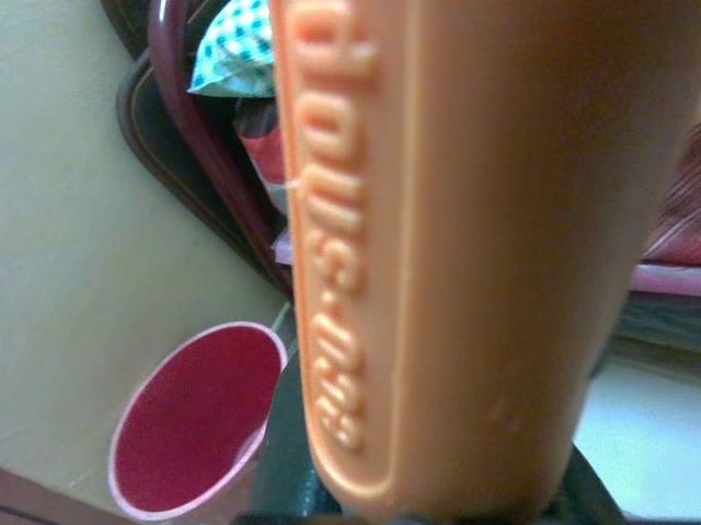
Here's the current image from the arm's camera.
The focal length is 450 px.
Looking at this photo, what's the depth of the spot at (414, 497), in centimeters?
In camera coordinates, the spot at (414, 497) has a depth of 6 centimeters.
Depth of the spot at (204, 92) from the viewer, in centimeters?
Relative to the camera, the spot at (204, 92) sits at a depth of 58 centimeters.
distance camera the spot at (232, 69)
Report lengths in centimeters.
The spot at (232, 69) sits 57 centimeters from the camera.
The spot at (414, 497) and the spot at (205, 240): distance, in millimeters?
The distance from the spot at (414, 497) to the spot at (205, 240) is 842 millimeters.
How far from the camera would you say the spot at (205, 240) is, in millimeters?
The estimated depth of the spot at (205, 240) from the camera is 849 millimeters.
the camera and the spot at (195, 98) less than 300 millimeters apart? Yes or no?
No.
